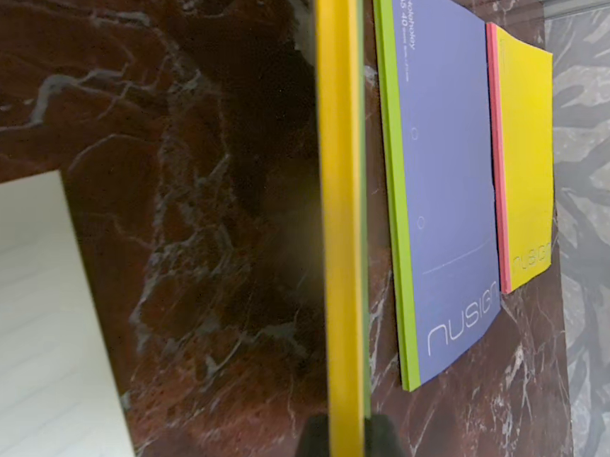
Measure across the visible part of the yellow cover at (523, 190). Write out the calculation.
Real size ≈ 21.1 cm
Edge pixels: (519, 41), (527, 281)
Apparent size = √((527 - 519)² + (281 - 41)²) = 240 px
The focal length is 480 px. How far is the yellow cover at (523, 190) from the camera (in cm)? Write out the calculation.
Distance from the camera = focal length · real size / apparent size = 480 · 21.1 / 240 = 42.2 cm
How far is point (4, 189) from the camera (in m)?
0.113
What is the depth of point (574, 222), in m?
0.638
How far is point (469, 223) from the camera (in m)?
0.328
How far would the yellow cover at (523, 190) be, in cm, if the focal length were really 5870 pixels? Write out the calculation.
Distance from the camera = focal length · real size / apparent size = 5870 · 21.1 / 240 = 516.1 cm
